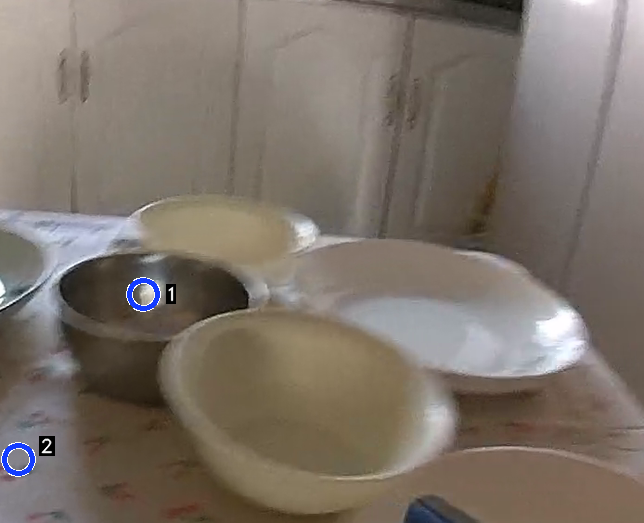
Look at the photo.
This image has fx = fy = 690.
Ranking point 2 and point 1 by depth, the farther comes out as point 1.
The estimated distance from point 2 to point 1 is 11.6 centimetres.
